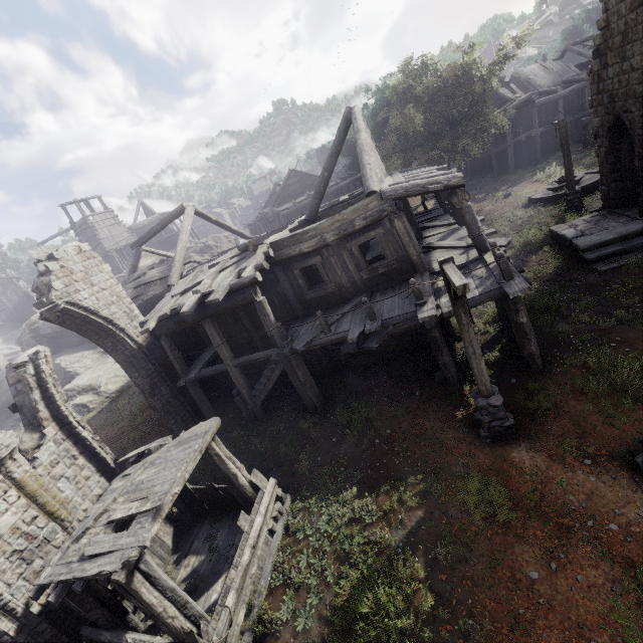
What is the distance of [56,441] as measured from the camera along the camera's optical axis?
27.6 ft

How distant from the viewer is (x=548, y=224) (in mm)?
17688

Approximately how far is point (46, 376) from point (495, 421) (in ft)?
37.9

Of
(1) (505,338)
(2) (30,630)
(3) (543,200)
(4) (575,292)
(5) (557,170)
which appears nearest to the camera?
(2) (30,630)

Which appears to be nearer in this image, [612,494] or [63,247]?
[612,494]

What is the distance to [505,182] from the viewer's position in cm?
2864

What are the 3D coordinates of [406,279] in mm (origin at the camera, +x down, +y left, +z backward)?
(-1454, -2960, -11211)

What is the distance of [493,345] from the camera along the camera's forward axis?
10648 mm

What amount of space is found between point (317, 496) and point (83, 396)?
20.1m

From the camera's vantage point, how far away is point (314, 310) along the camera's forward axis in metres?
12.6

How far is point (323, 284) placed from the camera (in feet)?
40.3

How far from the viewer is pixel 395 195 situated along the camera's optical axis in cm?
1017

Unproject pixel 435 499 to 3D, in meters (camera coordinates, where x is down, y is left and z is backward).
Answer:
(4.04, -2.59, -7.29)

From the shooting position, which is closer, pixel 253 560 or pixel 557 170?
pixel 253 560

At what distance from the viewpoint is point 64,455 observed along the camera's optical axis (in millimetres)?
8461

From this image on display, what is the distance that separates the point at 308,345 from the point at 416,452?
4398 millimetres

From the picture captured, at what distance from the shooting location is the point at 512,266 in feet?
28.6

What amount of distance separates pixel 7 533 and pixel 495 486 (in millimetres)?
10348

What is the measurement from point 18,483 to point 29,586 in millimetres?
2096

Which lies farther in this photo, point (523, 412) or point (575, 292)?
point (575, 292)

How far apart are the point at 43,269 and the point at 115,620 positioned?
9.83 metres

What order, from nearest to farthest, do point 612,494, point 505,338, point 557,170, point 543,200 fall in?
point 612,494, point 505,338, point 543,200, point 557,170

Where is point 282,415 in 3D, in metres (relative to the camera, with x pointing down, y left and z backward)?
(3.59, 1.48, -12.29)
